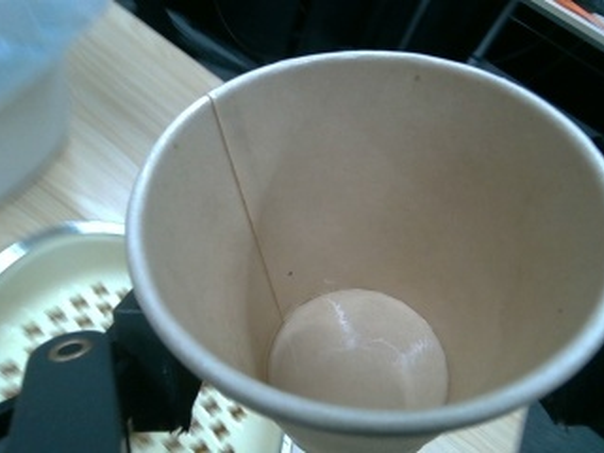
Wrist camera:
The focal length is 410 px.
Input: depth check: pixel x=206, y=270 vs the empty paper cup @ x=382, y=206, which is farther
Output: The empty paper cup @ x=382, y=206 is farther.
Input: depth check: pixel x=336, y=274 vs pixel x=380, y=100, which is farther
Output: Pixel x=336, y=274 is farther.
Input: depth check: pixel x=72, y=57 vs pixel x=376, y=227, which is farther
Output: Pixel x=72, y=57 is farther.
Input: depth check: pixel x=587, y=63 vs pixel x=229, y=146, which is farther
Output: Pixel x=587, y=63 is farther.
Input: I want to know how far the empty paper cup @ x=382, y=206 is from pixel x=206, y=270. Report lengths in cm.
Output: Best guess: 5.8cm.
